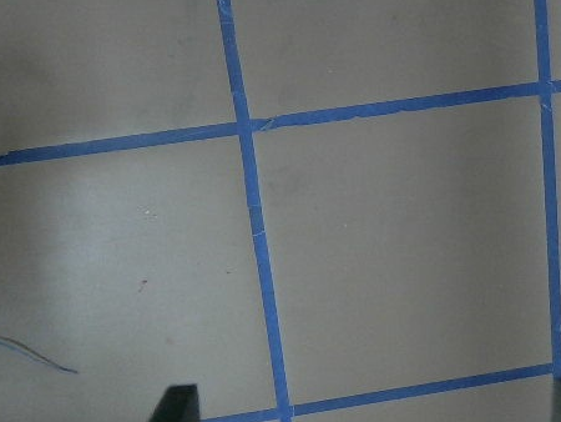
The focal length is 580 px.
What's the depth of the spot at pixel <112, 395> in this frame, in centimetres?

48.9 centimetres

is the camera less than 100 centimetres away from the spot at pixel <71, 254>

Yes

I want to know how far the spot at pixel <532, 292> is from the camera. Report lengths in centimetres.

47.5 centimetres

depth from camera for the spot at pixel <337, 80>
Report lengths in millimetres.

435 millimetres

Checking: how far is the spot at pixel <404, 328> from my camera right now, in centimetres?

48.0 centimetres

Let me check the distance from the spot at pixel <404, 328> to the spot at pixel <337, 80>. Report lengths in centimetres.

21.1 centimetres

